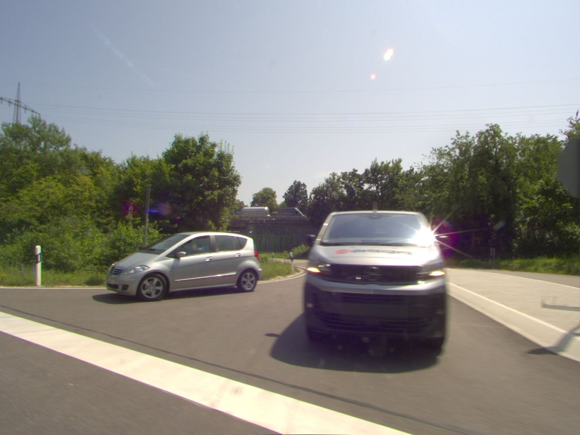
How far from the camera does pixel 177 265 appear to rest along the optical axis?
27.5 feet

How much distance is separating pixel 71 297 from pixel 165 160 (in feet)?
66.9

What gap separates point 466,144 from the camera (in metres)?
30.8

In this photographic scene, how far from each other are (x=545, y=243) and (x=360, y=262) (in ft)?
95.1

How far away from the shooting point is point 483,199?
1230 inches

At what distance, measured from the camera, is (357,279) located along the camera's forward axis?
13.6 ft

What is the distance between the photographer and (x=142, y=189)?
23.3m

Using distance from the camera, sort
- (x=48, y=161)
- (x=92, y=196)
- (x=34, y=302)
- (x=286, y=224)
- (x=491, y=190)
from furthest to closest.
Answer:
(x=286, y=224) → (x=48, y=161) → (x=491, y=190) → (x=92, y=196) → (x=34, y=302)

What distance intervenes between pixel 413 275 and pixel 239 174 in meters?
20.8

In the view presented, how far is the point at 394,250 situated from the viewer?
4.59 meters

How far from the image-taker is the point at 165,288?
8044mm

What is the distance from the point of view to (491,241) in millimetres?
32921

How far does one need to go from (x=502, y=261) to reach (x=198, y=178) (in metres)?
25.3

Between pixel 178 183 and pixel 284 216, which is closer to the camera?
pixel 178 183

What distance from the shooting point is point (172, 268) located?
8259mm

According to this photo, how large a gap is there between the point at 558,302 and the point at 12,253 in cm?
1997

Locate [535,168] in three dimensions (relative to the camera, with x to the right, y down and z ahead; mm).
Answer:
(18416, -3538, 26006)

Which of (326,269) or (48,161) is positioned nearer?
(326,269)

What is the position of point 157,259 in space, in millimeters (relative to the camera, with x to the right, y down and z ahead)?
(-3001, 906, 8192)

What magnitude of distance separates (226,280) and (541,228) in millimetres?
30080

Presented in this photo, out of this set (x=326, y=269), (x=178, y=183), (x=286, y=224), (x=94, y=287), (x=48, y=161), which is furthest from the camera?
(x=286, y=224)

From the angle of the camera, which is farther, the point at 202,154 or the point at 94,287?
the point at 202,154

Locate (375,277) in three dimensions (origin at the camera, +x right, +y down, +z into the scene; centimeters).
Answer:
(101, 68, 412)
